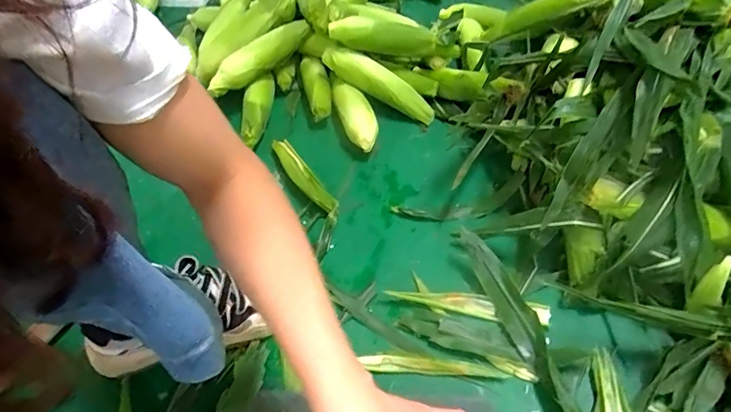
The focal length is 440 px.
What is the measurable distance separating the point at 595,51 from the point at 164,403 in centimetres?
69.1

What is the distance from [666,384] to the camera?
0.49m

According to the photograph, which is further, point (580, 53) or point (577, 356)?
point (580, 53)

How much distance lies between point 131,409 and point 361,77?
61.7cm

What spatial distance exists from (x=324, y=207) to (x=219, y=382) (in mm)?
280

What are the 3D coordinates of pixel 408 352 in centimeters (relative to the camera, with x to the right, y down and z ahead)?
(5.3, 17.8, 54.1)

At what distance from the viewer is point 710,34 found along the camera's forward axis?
1.694 feet

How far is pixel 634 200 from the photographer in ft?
1.78

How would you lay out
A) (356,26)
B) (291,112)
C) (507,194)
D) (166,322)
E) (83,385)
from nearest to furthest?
1. (166,322)
2. (83,385)
3. (507,194)
4. (356,26)
5. (291,112)

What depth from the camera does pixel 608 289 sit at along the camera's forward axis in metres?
0.55

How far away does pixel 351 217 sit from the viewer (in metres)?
0.70

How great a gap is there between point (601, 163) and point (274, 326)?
1.387ft

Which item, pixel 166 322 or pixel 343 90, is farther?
pixel 343 90

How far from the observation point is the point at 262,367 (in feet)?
1.74

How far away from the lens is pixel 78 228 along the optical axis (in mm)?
232

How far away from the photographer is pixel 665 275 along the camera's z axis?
1.792ft

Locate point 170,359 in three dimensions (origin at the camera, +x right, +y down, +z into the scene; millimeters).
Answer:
(-166, 131, 379)

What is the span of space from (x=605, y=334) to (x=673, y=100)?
29.3 centimetres

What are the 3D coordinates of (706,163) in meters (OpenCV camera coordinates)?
(0.402, -0.050, 0.523)

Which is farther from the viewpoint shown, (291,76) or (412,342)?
(291,76)

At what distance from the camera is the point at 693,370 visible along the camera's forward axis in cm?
47.5

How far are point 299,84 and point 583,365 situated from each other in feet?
2.27

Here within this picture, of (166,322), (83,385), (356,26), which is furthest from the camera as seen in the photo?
(356,26)
